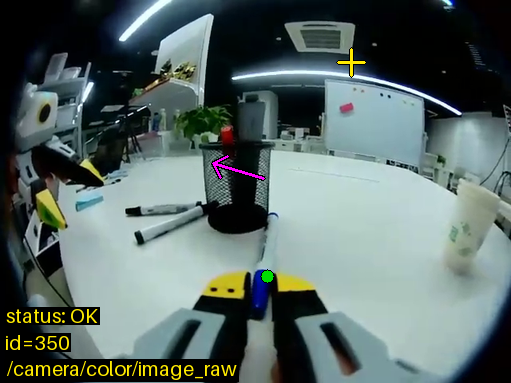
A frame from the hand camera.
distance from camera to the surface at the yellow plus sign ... 230.7 cm
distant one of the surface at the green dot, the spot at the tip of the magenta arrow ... the spot at the tip of the magenta arrow
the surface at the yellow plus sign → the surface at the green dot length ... 393.4 cm
